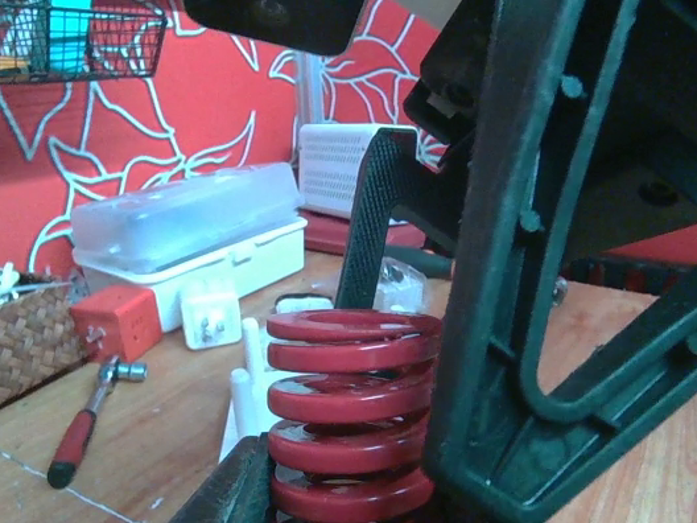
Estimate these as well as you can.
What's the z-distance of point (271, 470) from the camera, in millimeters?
82mm
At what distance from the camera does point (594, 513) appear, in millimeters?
303mm
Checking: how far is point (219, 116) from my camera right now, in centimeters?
80.4cm
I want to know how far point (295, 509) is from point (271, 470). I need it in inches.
0.7in
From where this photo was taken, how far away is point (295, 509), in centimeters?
6.5cm
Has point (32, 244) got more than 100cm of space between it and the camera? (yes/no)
No
